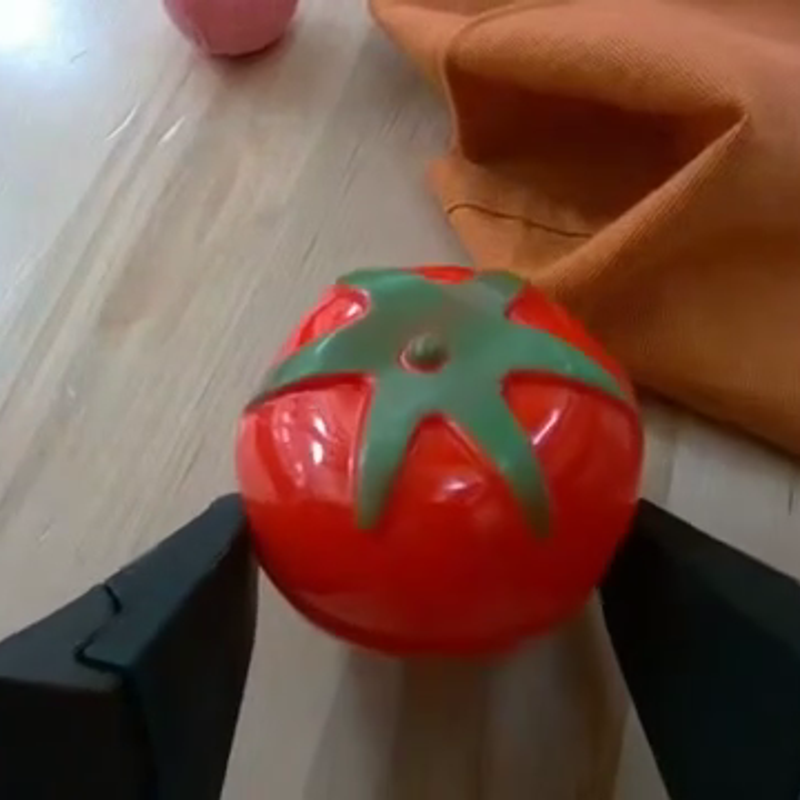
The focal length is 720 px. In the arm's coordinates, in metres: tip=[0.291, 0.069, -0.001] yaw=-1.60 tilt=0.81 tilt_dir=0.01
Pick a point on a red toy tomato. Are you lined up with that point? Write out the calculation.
Red toy tomato: pixel (443, 432)
Spot straight below the gripper: (442, 531)
Error right in the picture ≈ -0.001 m
Error up in the picture ≈ 0.001 m
Picture right, in the arm's axes = (cos(yaw), sin(yaw)) = (cos(-1.60), sin(-1.60)) = (-0.029, -1.000)
Picture up, in the arm's axes = (-sin(yaw), cos(yaw)) = (1.000, -0.029)
Move = error right × picture right + error up × picture up = -0.001 × (-0.029, -1.000) + 0.001 × (1.000, -0.029) = (0.001, 0.001) m
Goal = tip + move = (0.291, 0.069) + (0.001, 0.001) = (0.292, 0.070) m
Length of the move = √(0.001² + 0.001²) = 0.001 m
Lined up (within 0.02 m)? 0.001 < 0.02, so yes
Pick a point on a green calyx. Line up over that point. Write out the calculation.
Green calyx: pixel (438, 345)
Spot straight below the gripper: (442, 531)
Error right in the picture ≈ -0.001 m
Error up in the picture ≈ 0.013 m
Picture right, in the arm's axes = (cos(yaw), sin(yaw)) = (cos(-1.60), sin(-1.60)) = (-0.029, -1.000)
Picture up, in the arm's axes = (-sin(yaw), cos(yaw)) = (1.000, -0.029)
Move = error right × picture right + error up × picture up = -0.001 × (-0.029, -1.000) + 0.013 × (1.000, -0.029) = (0.013, 0.001) m
Goal = tip + move = (0.291, 0.069) + (0.013, 0.001) = (0.304, 0.070) m
Length of the move = √(0.013² + 0.001²) = 0.013 m
Already lined up (within 0.02 m)? 0.013 < 0.02, so yes
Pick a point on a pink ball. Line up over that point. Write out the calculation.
Pink ball: pixel (241, 36)
Spot straight below the gripper: (442, 531)
Error right in the picture ≈ -0.040 m
Error up in the picture ≈ 0.118 m
Picture right, in the arm's axes = (cos(yaw), sin(yaw)) = (cos(-1.60), sin(-1.60)) = (-0.029, -1.000)
Picture up, in the arm's axes = (-sin(yaw), cos(yaw)) = (1.000, -0.029)
Move = error right × picture right + error up × picture up = -0.040 × (-0.029, -1.000) + 0.118 × (1.000, -0.029) = (0.119, 0.037) m
Goal = tip + move = (0.291, 0.069) + (0.119, 0.037) = (0.410, 0.106) m
Length of the move = √(0.119² + 0.037²) = 0.125 m
Already lined up (within 0.02 m)? 0.125 ≥ 0.02, so no
